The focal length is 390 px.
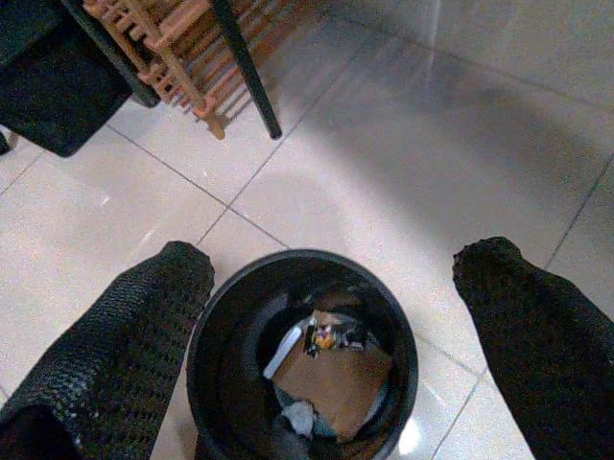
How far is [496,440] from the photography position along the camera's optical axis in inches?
21.53

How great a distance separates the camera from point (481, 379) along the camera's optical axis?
0.578 m

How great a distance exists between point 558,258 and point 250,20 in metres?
0.781

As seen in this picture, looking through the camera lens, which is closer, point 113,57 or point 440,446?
point 440,446

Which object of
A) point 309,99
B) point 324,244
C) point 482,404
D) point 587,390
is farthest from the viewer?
point 309,99

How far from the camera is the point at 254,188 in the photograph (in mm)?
792

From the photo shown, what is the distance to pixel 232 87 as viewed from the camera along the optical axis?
82.1cm

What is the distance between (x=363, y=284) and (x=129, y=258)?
1.793ft

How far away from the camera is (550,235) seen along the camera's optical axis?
638 mm

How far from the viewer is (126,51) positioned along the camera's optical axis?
0.803 m

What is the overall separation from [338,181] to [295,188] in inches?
3.43

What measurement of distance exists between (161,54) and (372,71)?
437mm

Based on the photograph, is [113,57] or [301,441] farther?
[113,57]

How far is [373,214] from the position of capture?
71.6 centimetres

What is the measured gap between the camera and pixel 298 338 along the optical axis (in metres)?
0.618

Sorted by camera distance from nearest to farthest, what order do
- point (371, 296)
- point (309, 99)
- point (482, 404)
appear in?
1. point (371, 296)
2. point (482, 404)
3. point (309, 99)

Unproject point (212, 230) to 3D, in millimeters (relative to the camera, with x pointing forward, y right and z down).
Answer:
(778, -190, 8)

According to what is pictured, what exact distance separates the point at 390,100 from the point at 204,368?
0.631 metres

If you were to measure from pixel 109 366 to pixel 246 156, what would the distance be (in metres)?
0.791

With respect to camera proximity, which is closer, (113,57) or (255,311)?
(255,311)

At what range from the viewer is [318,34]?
909 mm

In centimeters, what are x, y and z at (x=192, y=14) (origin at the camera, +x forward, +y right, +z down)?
(63.7, -19.0, -35.1)

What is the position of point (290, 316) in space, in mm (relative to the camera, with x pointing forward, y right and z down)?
(623, -27, 145)
